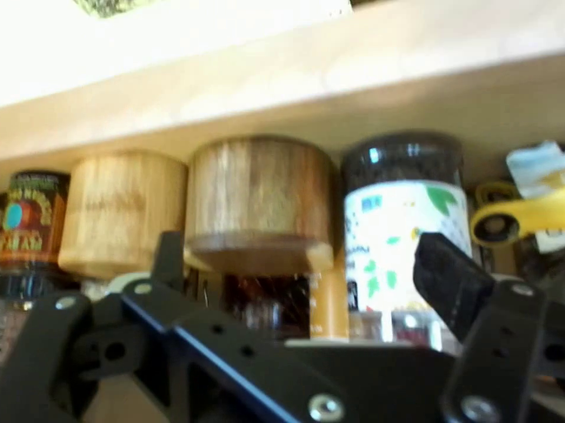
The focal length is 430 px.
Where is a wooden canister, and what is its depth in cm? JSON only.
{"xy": [258, 198], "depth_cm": 23.7}
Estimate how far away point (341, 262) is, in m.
0.28
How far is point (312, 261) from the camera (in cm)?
26.3
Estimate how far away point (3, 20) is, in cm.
59.5
